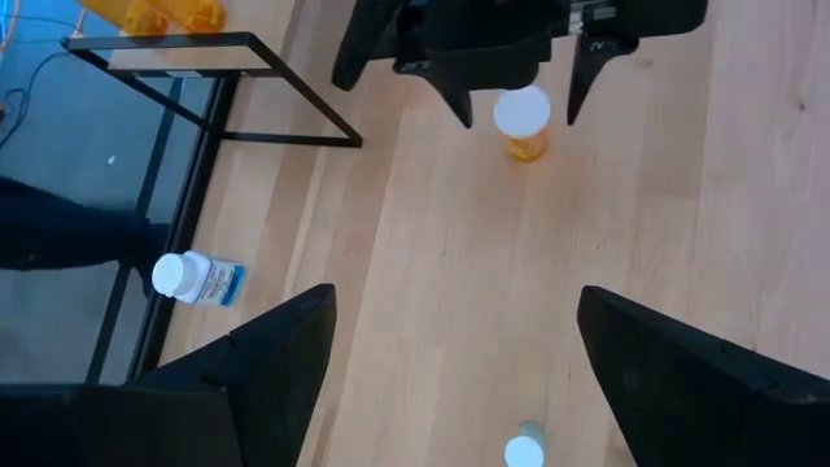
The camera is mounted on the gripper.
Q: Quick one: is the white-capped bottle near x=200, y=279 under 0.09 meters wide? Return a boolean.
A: true
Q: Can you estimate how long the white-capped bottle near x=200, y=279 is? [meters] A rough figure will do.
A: 0.09 meters
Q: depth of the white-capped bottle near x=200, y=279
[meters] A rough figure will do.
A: 0.42 meters
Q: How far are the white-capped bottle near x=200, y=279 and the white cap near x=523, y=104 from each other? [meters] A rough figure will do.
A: 0.35 meters
